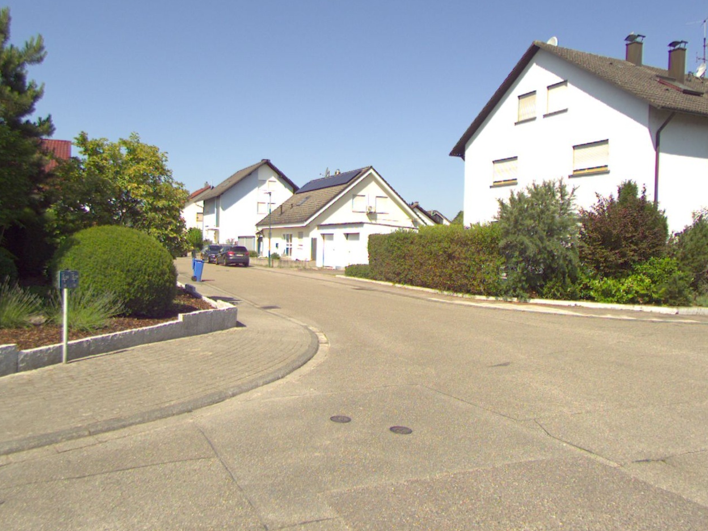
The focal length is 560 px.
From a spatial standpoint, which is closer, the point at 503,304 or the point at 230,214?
the point at 503,304

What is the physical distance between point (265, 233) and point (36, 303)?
42853mm

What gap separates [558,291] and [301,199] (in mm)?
31681

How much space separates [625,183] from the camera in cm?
1910

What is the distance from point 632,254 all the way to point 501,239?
13.2 ft

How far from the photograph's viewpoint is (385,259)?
23564 millimetres

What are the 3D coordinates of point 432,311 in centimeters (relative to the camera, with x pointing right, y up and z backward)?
(183, -104, -1358)

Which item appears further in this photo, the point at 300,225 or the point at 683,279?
the point at 300,225

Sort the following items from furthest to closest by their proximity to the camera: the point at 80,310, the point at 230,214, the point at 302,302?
the point at 230,214
the point at 302,302
the point at 80,310

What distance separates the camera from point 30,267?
48.3 feet

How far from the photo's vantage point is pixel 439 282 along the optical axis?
2011 cm

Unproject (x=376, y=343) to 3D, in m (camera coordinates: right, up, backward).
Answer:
(0.35, -1.21, -9.12)

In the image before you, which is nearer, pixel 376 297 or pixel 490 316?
pixel 490 316

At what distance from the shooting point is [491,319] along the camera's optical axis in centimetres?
1248

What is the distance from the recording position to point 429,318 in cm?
1213

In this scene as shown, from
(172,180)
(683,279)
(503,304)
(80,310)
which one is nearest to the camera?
(80,310)

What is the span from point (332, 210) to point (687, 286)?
28175mm

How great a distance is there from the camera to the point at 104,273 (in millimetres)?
8509

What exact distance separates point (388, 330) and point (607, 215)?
10720 mm

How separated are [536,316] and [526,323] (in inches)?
63.2

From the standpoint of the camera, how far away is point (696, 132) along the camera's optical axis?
21677 mm

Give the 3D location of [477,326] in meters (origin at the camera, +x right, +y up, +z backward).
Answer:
(2.40, -1.14, -11.23)

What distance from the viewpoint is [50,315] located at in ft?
25.7
